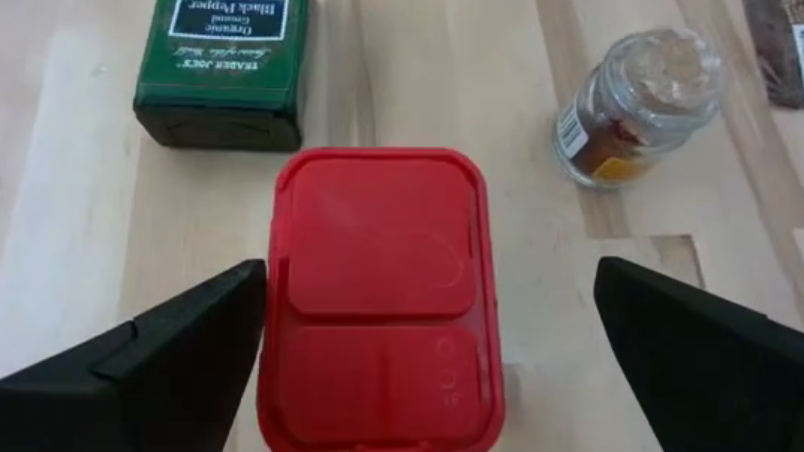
When the green pepper tin at [223, 75] and the red lid are compared, the object closer to the robot's fingertips is the red lid.
the small jar is the destination; in depth from the camera, the red lid goes farther
The way the red lid must go, vertically in the frame, to land at the small jar is up.
For the red lid to get to the small jar, it must be dragged across the image to the right.
